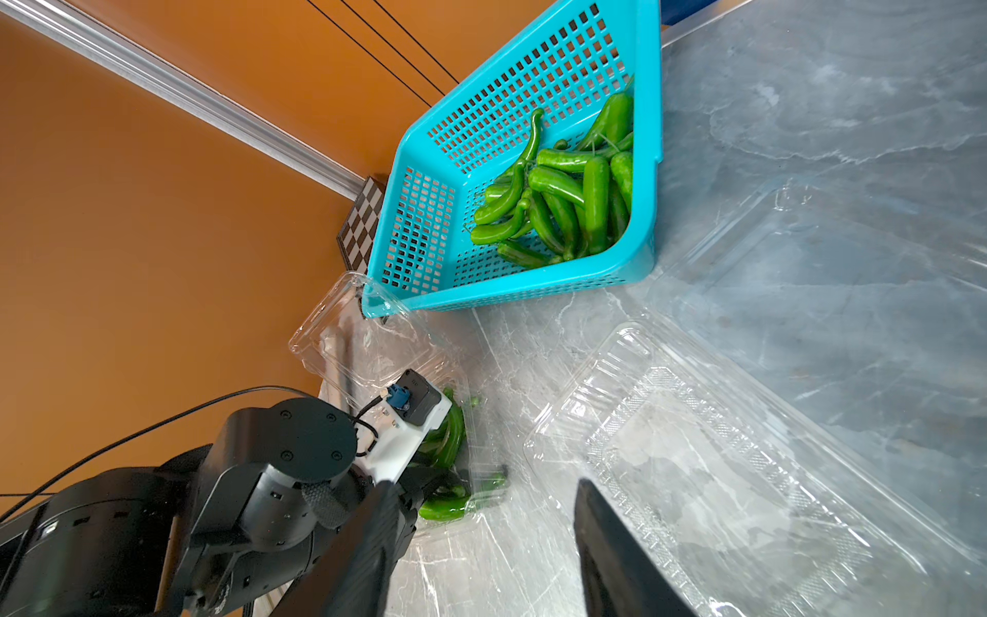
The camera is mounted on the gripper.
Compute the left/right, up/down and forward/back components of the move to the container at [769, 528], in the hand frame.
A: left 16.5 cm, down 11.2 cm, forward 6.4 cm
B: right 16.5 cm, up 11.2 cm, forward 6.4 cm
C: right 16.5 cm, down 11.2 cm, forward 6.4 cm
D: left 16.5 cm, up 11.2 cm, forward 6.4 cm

C

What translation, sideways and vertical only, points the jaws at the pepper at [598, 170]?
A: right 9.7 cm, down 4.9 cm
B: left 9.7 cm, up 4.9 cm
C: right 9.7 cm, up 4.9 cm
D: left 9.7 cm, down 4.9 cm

C

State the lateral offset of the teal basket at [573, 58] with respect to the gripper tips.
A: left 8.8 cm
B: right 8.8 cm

B

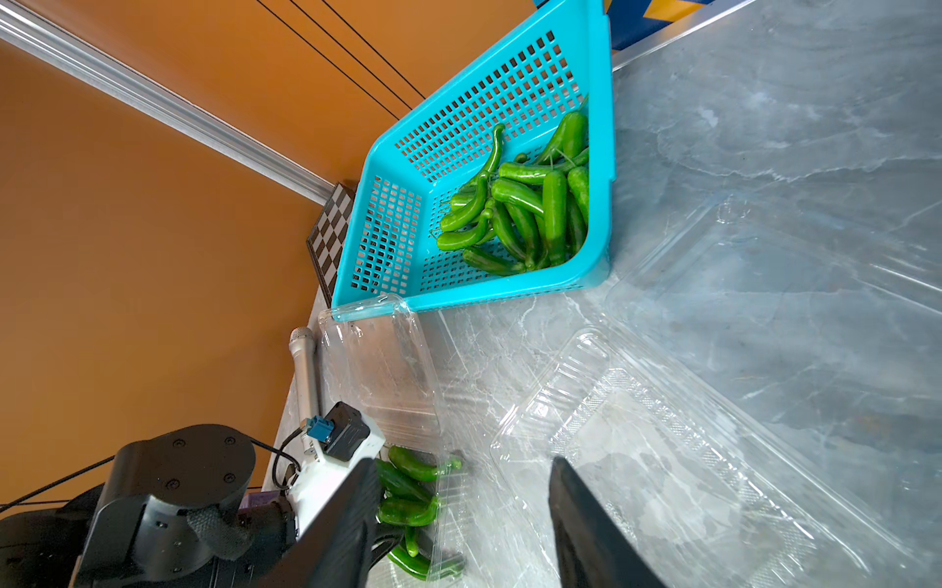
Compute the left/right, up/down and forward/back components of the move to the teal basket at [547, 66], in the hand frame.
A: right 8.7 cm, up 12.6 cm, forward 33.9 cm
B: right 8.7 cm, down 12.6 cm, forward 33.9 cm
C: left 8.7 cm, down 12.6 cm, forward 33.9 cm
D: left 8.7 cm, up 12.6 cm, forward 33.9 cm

A

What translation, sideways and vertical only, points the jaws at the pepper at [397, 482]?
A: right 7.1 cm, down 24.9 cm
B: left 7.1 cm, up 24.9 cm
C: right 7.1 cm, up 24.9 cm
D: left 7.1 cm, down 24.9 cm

D

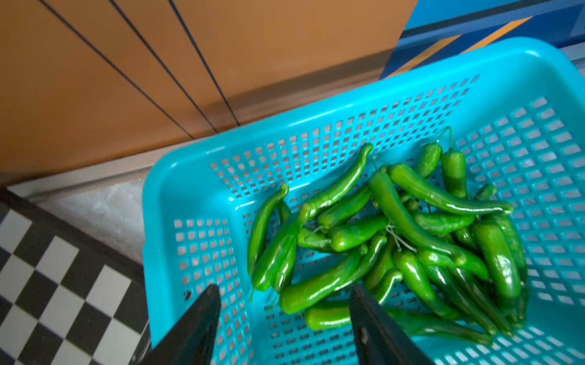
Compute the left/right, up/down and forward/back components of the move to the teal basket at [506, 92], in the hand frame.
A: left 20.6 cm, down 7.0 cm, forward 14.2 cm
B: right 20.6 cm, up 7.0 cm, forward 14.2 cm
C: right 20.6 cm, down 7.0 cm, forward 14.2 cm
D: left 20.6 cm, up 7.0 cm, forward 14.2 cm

B

